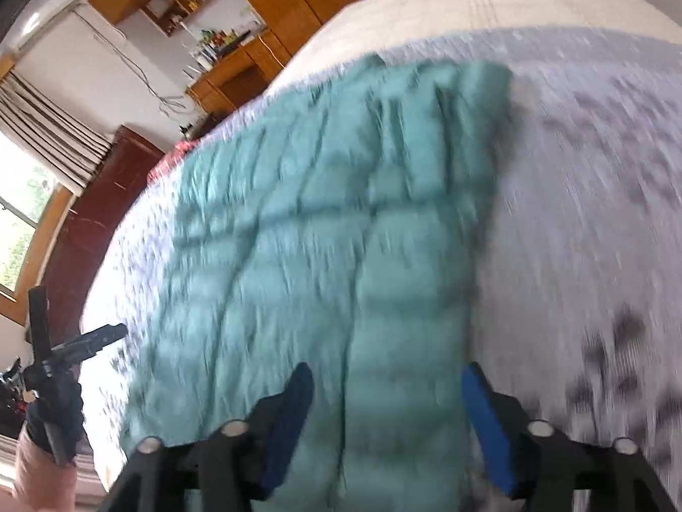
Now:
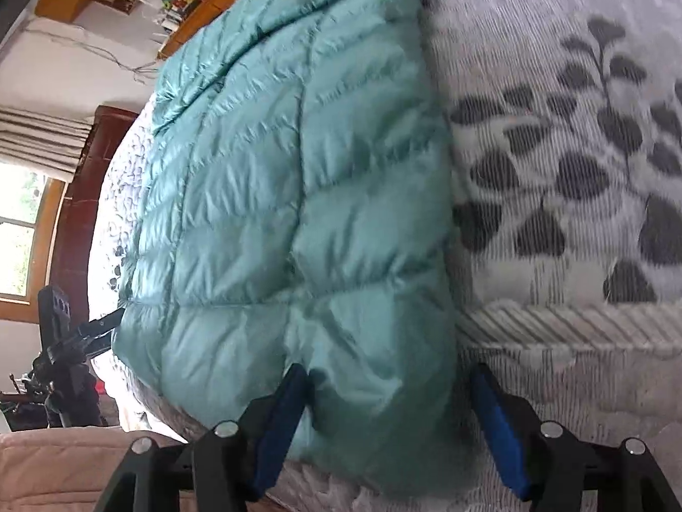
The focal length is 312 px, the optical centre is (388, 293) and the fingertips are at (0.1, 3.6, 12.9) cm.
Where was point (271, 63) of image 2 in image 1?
[311, 270]
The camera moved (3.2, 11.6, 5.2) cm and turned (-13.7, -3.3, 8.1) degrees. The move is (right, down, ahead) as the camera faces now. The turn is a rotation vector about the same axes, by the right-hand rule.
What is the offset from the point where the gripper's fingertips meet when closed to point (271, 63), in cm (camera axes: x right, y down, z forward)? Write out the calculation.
In image 1: (311, 270)
Lens distortion: too large to triangulate
Estimated depth: about 18.6 cm
Right of the camera: about -9.4 cm
Down from the camera: about -18.5 cm
From the fingertips = (right, down, depth) - fingertips = (-9.4, -18.5, 18.6) - (0.1, 3.6, 12.9) = (-9.5, -22.1, 5.7) cm
Would closing now pinch that exact spot? no
